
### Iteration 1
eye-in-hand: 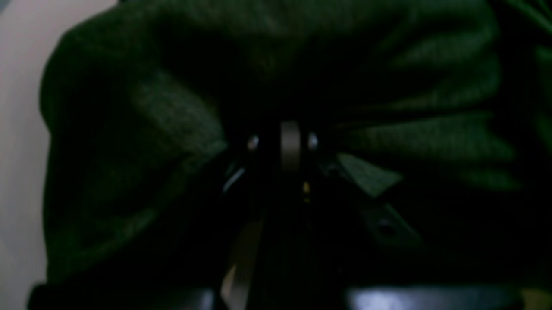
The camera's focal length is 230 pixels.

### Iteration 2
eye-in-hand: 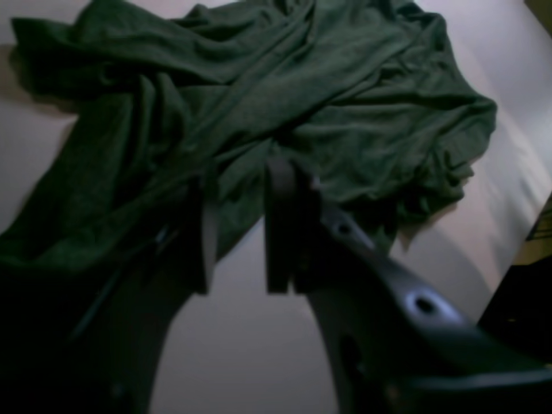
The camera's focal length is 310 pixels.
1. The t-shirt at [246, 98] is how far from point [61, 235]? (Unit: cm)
roughly 16.8cm
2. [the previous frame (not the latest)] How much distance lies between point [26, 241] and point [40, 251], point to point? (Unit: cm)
Straight line: 0.9cm.
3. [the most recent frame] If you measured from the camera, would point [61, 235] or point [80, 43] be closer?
I'd say point [61, 235].
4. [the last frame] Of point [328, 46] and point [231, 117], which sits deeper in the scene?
The more distant is point [328, 46].
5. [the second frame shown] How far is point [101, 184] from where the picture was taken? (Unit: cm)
The depth is 17.9cm.
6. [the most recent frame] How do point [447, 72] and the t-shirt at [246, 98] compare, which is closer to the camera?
The t-shirt at [246, 98] is closer.
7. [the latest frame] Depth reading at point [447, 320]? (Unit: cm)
Somewhere near 5.8cm.
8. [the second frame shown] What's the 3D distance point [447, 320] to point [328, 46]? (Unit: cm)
35.3cm
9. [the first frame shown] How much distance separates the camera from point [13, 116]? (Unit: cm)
It's about 11.7cm away.
